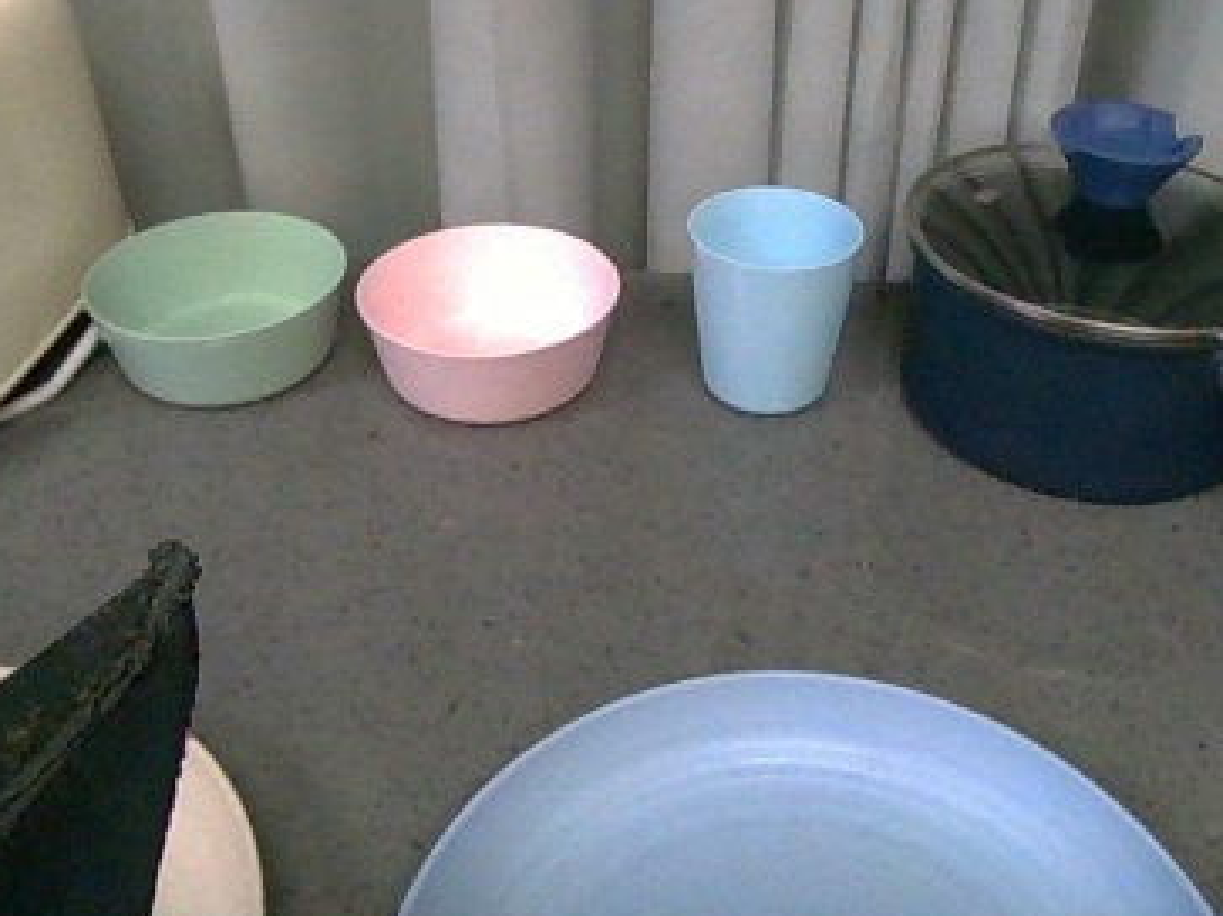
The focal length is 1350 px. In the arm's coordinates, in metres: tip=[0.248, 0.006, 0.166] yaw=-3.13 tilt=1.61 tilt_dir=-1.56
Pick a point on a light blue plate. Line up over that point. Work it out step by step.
Light blue plate: pixel (820, 904)
Where the gripper would land: below the picture
Gap right in the picture ≈ 0.036 m
Gap up in the picture ≈ 0.178 m
Picture right, in the arm's axes = (cos(yaw), sin(yaw)) = (cos(-3.13), sin(-3.13)) = (-1.000, -0.012)
Picture up, in the arm's axes = (-sin(yaw), cos(yaw)) = (0.012, -1.000)
Move = gap right · picture right + gap up · picture up = 0.036 · (-1.000, -0.012) + 0.178 · (0.012, -1.000) = (-0.034, -0.178) m
New position = tip + move = (0.248, 0.006) + (-0.034, -0.178) = (0.214, -0.172) m
Distance to move = √((-0.034)² + (-0.178)²) = 0.181 m
Lined up already (within 0.02 m)? 0.181 ≥ 0.02, so no
